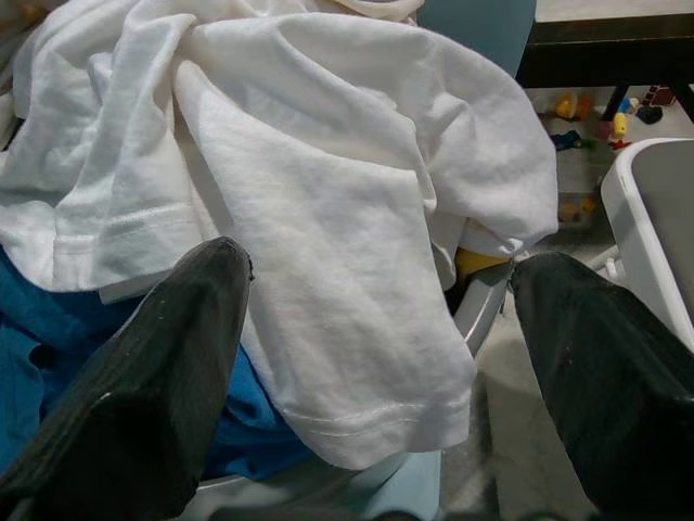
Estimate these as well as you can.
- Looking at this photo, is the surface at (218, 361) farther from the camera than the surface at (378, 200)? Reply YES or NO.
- NO.
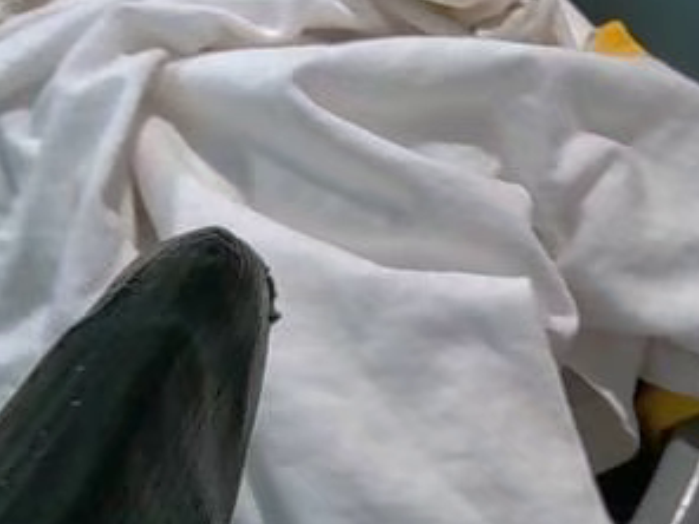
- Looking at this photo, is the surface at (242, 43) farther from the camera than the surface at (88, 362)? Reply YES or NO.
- YES.
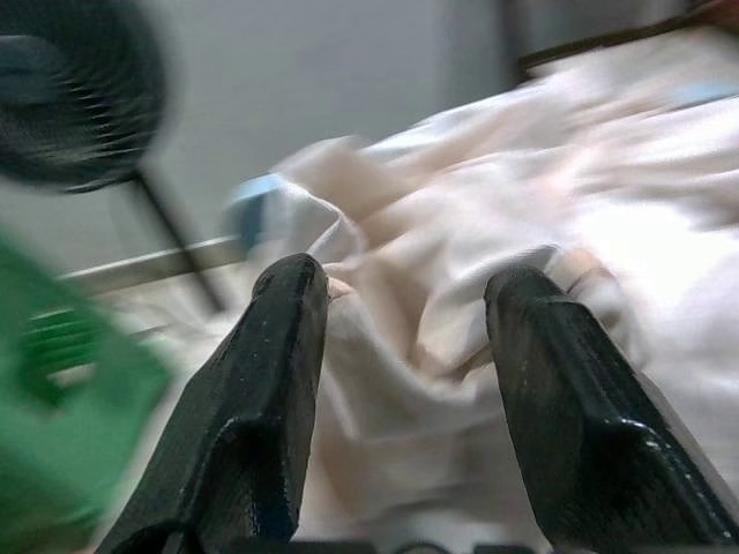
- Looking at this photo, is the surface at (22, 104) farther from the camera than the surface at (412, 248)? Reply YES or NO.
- YES.
